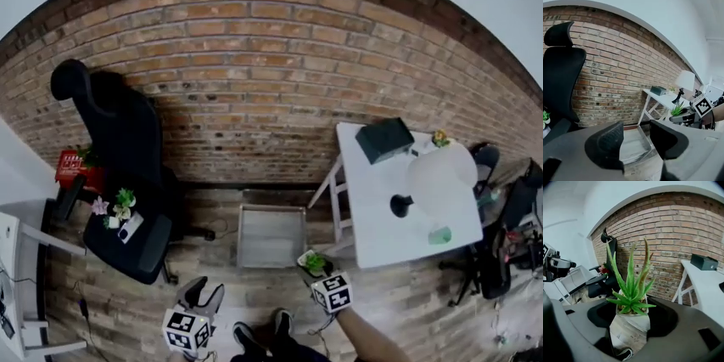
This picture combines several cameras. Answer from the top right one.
[request] What's the z-distance of the grey tray at pixel x=637, y=142 from the camera, in mm? No need to be exact. Answer in JSON.
[reply] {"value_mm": 546}
[request] Can you tell if the spot at pixel x=616, y=69 is more than 300 millimeters away from the camera? Answer in JSON.
[reply] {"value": true}
[request] Which of these two is further from the camera: the spot at pixel x=678, y=102, the spot at pixel x=671, y=125? Answer in JSON.
[reply] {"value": "spot at pixel x=678, y=102"}
